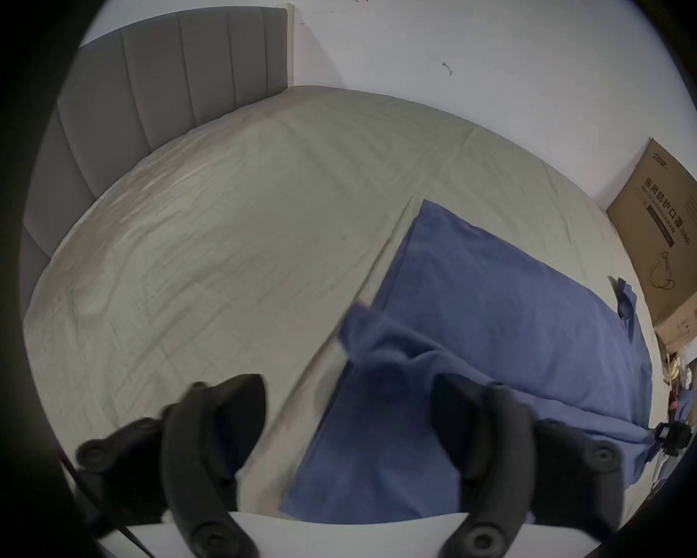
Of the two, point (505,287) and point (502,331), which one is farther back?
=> Point (505,287).
